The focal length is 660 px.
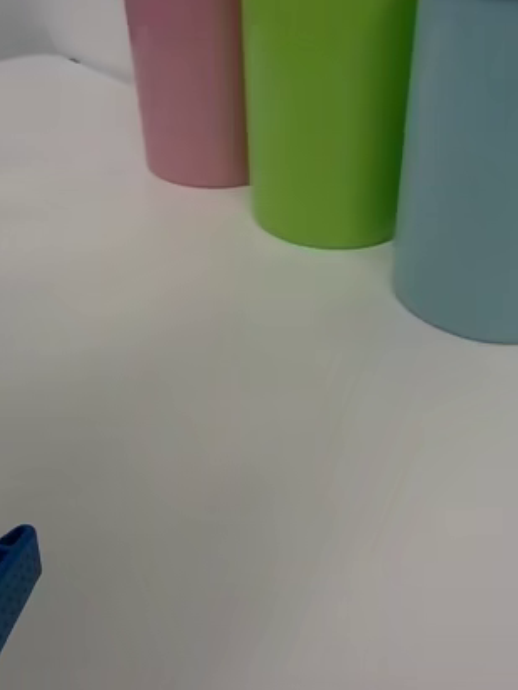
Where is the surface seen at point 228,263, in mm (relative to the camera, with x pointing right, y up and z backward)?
(-24, 66, -541)

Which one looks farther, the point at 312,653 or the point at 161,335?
the point at 161,335

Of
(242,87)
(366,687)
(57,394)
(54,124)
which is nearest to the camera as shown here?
(366,687)

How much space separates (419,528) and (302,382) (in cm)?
12.7

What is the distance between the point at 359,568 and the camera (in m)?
0.315

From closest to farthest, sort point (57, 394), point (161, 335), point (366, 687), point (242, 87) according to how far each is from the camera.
point (366, 687) < point (57, 394) < point (161, 335) < point (242, 87)

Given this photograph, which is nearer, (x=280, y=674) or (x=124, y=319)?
(x=280, y=674)

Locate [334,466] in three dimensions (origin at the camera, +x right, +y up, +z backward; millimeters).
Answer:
(42, -68, -367)

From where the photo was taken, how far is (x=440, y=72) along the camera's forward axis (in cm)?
38.0

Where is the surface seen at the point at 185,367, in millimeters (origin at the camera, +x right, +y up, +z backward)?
(-48, -15, -437)

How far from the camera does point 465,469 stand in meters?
0.363

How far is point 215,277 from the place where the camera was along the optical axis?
52.7 cm

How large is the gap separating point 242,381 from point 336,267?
0.522ft

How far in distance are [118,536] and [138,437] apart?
0.069 metres

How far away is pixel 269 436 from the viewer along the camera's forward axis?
1.270ft

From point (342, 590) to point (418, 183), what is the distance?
10.48 inches

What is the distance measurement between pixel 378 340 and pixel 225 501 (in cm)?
17.1

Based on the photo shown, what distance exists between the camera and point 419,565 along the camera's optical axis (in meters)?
0.316

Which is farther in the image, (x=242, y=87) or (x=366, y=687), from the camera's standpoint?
(x=242, y=87)

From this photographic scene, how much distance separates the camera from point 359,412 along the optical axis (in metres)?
0.400

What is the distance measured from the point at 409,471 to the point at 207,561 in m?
0.122

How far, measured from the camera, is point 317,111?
1.611 ft

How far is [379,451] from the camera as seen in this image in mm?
376
